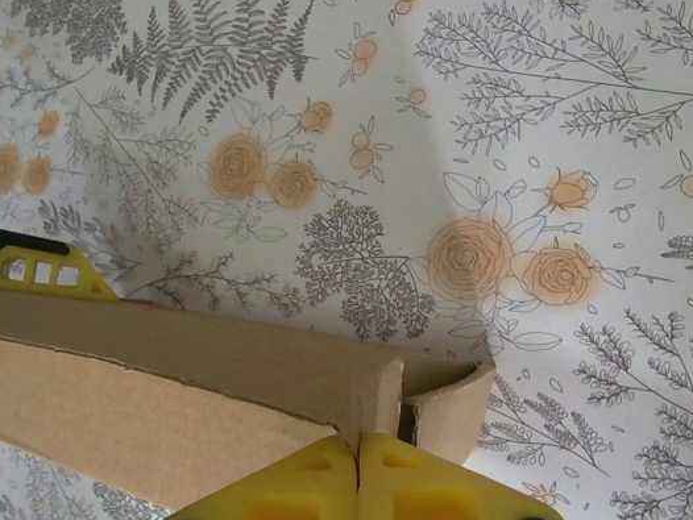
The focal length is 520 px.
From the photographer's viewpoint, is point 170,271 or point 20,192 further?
point 20,192

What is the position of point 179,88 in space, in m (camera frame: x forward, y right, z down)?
(0.331, -0.107, -0.110)

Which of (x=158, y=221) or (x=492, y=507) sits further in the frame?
(x=158, y=221)

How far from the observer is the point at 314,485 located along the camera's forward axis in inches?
2.84

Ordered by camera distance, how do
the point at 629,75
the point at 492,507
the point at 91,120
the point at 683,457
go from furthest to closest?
the point at 91,120 > the point at 629,75 > the point at 683,457 > the point at 492,507

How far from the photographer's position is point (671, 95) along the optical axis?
0.22 metres

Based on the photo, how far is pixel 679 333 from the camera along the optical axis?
20.8cm

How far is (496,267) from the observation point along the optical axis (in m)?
0.24

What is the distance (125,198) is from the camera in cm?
33.8

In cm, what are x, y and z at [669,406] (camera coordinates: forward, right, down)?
(20.6, 13.2, 6.0)

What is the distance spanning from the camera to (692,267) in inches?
8.23

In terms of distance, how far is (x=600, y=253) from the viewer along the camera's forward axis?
0.733ft

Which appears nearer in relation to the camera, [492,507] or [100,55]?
[492,507]

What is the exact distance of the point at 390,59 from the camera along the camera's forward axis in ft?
0.90

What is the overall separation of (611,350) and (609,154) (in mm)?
86

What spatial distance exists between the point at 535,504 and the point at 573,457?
0.18 metres

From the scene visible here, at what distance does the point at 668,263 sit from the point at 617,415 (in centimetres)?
6.7

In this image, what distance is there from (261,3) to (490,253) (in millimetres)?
207

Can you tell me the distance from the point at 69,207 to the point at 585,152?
328mm

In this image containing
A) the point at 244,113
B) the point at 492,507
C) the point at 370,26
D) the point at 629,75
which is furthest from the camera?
the point at 244,113

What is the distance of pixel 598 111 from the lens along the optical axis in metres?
0.23

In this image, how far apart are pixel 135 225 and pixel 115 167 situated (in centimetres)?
4.6

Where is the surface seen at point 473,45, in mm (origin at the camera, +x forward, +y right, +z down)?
(258, 64, -108)
